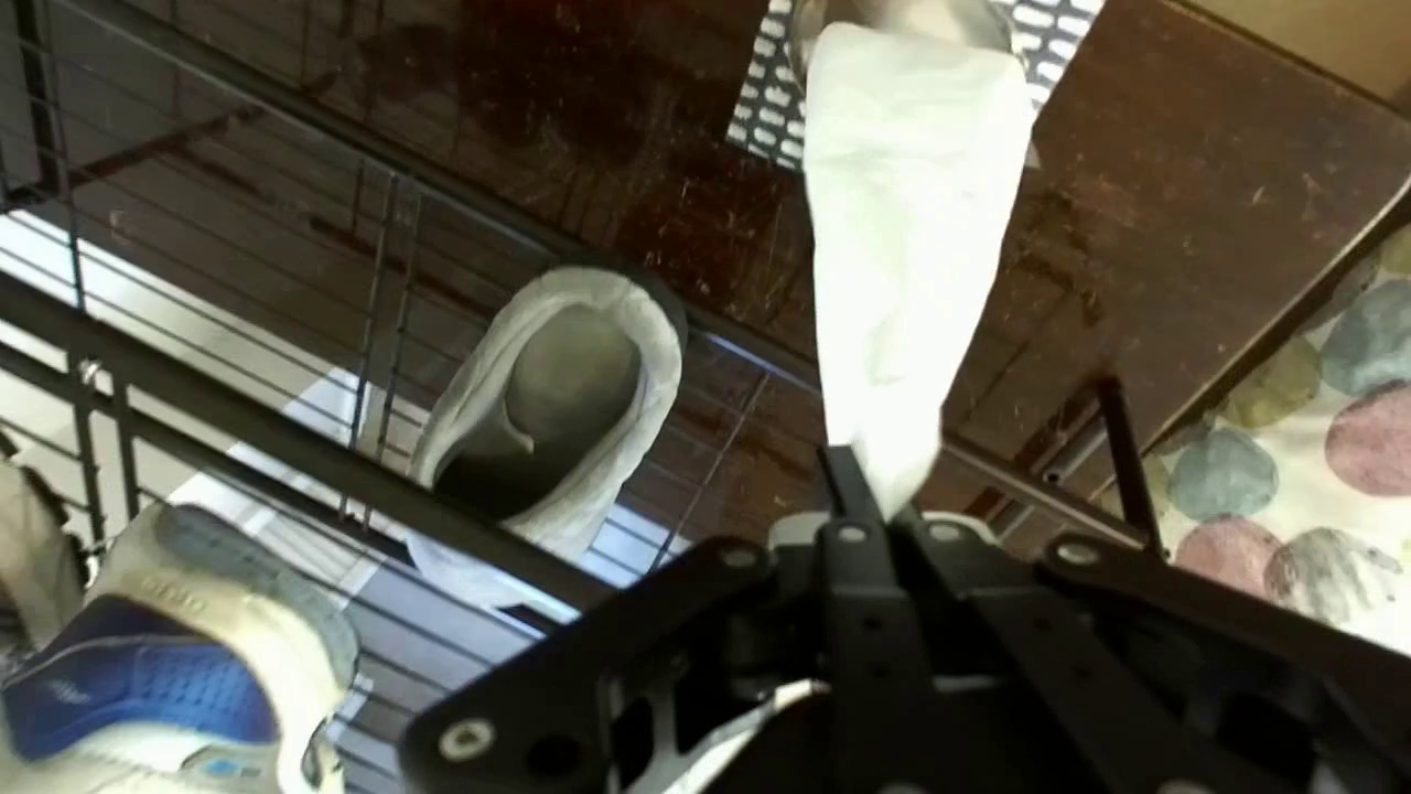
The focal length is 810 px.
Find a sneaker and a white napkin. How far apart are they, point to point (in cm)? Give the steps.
Sneaker: pixel (551, 409), depth ≈ 39.6 cm
White napkin: pixel (904, 318), depth ≈ 15.7 cm
Offset across the image ≈ 11.7 cm
Depth offset = 39.6 - 15.7 = 23.9 cm
Distance = √(offset across the image² + depth offset²) = √(11.7² + 23.9²) = 26.6 cm
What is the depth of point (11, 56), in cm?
51.2
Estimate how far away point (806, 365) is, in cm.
37.8
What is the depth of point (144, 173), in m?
0.538
